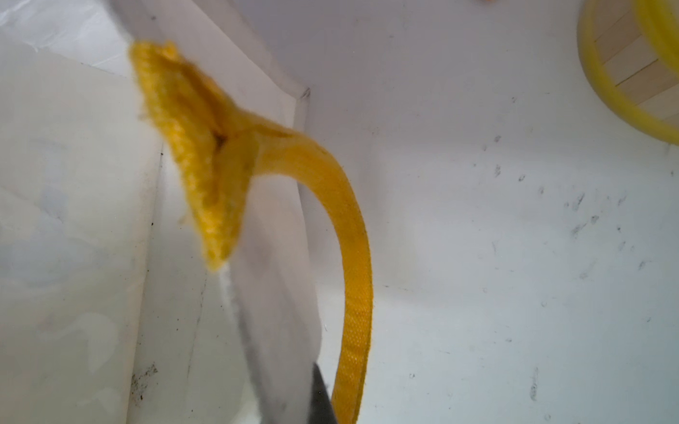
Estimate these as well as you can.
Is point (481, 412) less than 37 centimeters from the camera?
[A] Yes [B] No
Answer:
A
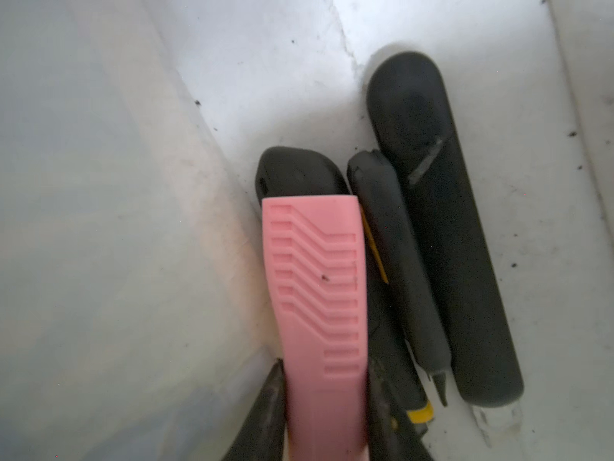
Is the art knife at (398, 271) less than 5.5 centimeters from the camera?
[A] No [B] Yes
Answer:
A
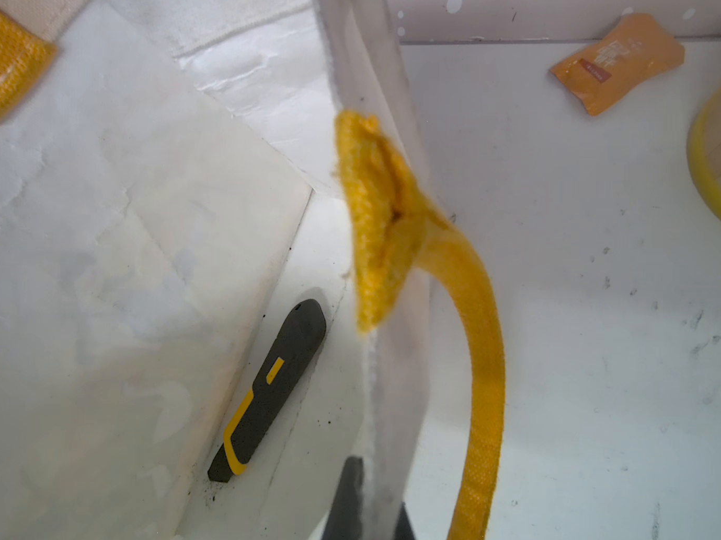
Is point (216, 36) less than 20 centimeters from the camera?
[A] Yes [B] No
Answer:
A
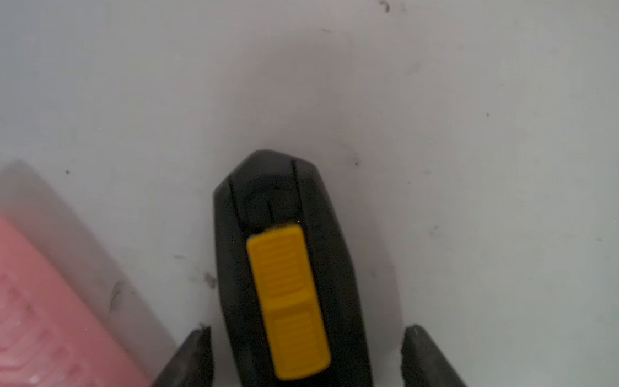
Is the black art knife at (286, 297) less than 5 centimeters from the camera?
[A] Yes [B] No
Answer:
B
